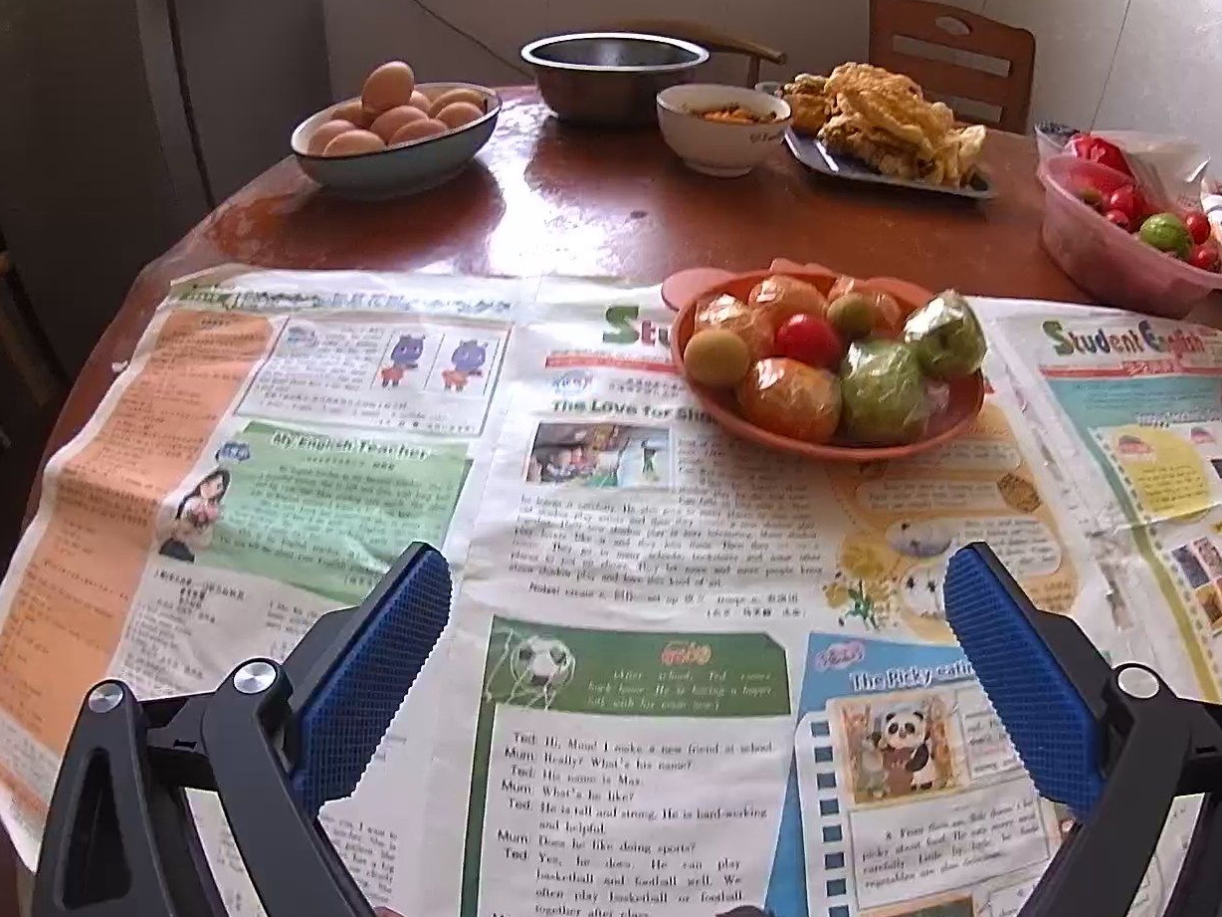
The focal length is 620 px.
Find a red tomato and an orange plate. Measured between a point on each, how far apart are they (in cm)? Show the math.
Red tomato: pixel (805, 337), depth ~ 28.1 cm
Orange plate: pixel (955, 421), depth ~ 27.1 cm
Difference across the image ~ 8.2 cm
Depth difference = 28.1 - 27.1 = 1.0 cm
Total distance = sqrt(difference across the image**2 + depth difference**2) = sqrt(8.2**2 + 1.0**2) = 8.3 cm
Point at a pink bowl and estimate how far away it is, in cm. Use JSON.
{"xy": [1109, 252], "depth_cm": 39.1}
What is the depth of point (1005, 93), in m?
1.127
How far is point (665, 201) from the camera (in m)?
0.454
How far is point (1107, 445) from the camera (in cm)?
29.8
